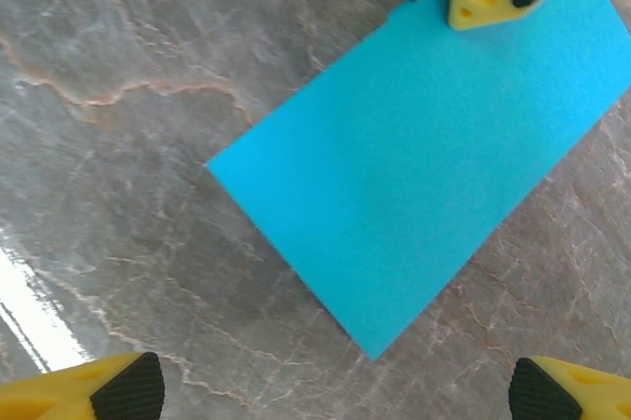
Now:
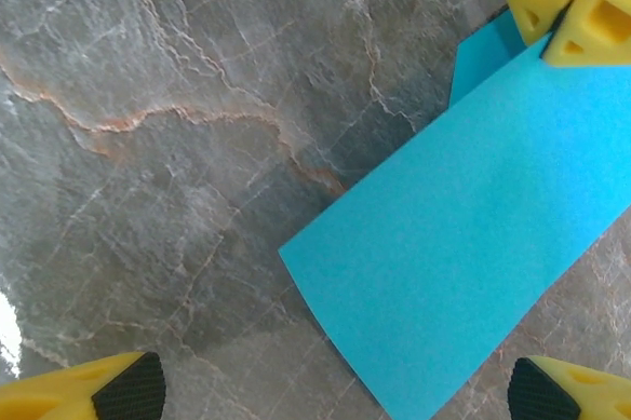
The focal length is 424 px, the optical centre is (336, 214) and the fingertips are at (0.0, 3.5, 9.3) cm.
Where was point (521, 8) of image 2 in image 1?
out of view
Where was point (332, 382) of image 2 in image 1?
[300, 312]
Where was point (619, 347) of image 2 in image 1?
[583, 285]
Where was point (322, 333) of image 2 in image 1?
[287, 267]
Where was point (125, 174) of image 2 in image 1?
[111, 138]
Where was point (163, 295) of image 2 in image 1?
[149, 235]
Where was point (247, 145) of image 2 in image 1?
[208, 111]
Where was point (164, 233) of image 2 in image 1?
[146, 185]
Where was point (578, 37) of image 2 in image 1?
[465, 3]
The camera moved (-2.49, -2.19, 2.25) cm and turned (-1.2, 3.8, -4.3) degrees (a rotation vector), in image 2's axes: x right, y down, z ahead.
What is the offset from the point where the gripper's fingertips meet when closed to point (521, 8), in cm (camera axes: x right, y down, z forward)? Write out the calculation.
In image 1: out of view, so can't triangulate
Depth by eye ~ 11.2 cm
Right of the camera = (x - centre x) * depth / focal length = (521 - 336) * 11.2 / 424 = 4.9 cm
Down from the camera = (y - centre y) * depth / focal length = (8 - 214) * 11.2 / 424 = -5.4 cm
Offset = (right, down, depth) - fingertips = (4.9, -5.4, 11.2) - (0.0, 3.5, 9.3) = (4.9, -8.9, 1.9) cm
Is that point where the fingertips would close? no
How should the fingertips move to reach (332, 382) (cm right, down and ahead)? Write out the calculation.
In image 1: (300, 312)
Lens distortion: small
With the camera's turn undone = (300, 312) rotated by (1.2, -3.8, 4.3) degrees = (265, 299)
Disparity in y = 299 - 382 = -83 px
Pixels from centre = 299 - 214 = 85 px
Depth = (focal length * move down - pixels from centre * move ahead) / disparity = (424 * (-2.19) - 85 * 2.25) / (-83) = (-928.56 - 191.25) / (-83) = -1119.81 / (-83) = 13.5 cm
Right of the camera = (x - centre x) * depth / focal length = (332 - 336) * 13.5 / 424 = -0.1 cm
Down from the camera = (y - centre y) * depth / focal length = (382 - 214) * 13.5 / 424 = 5.3 cm
Offset = (right, down, depth) - fingertips = (-0.1, 5.3, 13.5) - (0.0, 3.5, 9.3) = (-0.1, 1.8, 4.2) cm
Is that point where the fingertips would close? no
